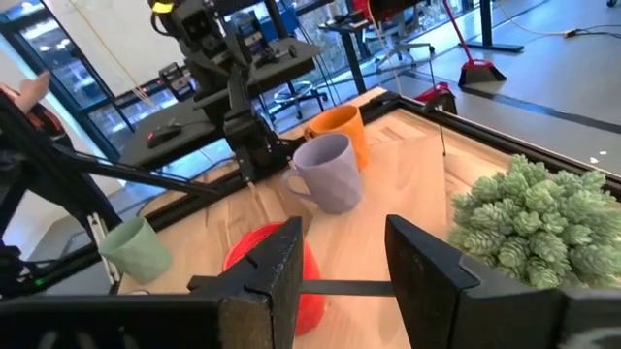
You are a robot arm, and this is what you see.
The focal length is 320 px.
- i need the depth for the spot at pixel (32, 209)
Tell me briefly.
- 9.7ft or so.
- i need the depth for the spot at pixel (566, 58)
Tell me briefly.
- 7.7ft or so.
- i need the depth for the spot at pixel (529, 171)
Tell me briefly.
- 1.0ft or so.
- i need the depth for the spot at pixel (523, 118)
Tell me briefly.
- 6.4ft or so.
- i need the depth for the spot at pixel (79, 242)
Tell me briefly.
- 8.5ft or so.
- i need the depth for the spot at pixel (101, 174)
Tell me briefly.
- 2.1ft or so.
